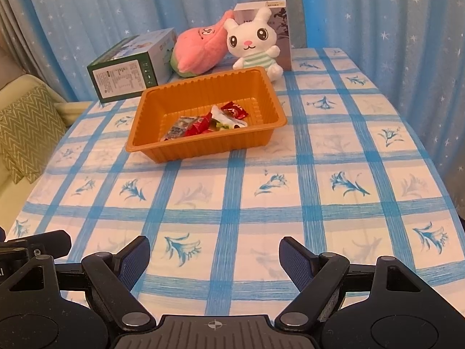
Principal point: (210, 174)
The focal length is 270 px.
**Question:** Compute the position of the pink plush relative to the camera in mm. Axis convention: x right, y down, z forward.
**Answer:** -39, -345, 667

